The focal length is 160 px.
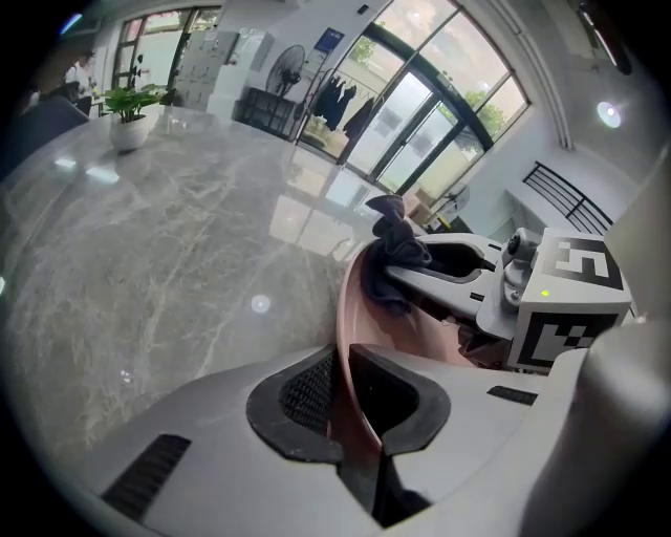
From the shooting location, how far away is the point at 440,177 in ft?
10.254

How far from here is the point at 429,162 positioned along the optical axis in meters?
2.873

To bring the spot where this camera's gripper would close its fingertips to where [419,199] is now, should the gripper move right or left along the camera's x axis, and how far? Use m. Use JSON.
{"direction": "right", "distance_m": 1.643}

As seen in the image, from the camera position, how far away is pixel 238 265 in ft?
0.386

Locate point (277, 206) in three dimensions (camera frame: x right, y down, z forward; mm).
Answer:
(-78, -76, 181)

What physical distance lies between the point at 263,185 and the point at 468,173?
4.597 m

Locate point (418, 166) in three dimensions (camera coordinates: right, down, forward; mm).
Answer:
(1731, -2253, 2980)

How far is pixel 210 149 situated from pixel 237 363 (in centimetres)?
28.5

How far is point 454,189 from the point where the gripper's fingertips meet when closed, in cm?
436.3

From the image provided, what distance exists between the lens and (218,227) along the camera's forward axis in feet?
0.404

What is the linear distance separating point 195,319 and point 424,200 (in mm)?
3868

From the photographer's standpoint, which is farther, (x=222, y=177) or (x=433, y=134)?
(x=433, y=134)

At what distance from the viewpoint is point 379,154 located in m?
2.858

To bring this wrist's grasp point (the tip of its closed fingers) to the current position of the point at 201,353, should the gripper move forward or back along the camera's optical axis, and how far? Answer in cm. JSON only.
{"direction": "back", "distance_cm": 3.8}

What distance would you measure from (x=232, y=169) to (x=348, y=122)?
10.415 feet

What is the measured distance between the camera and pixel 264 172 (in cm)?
20.4

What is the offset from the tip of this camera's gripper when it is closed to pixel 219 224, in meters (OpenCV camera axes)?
(-0.121, -0.093, 0.015)

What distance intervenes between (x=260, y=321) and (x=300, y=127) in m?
3.391

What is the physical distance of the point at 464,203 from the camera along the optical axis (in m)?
3.033

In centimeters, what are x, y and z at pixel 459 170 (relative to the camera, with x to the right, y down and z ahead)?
(283.4, -232.0, 291.9)

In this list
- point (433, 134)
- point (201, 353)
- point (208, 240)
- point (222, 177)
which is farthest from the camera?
point (433, 134)

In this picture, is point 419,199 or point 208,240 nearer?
point 208,240

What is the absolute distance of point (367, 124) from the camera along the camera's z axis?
7.506 ft

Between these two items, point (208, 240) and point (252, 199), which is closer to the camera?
point (208, 240)

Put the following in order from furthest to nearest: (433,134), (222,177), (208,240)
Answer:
(433,134), (222,177), (208,240)

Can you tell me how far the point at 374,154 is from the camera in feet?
9.399

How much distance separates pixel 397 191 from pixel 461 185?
1519 millimetres
